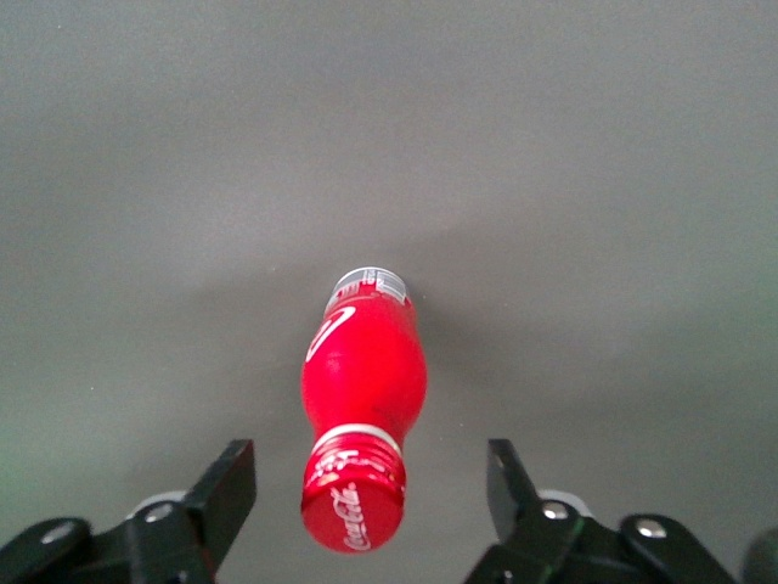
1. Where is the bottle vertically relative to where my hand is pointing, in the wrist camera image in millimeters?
23 millimetres up in the tool frame.
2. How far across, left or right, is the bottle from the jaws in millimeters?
Something like 2 millimetres left.
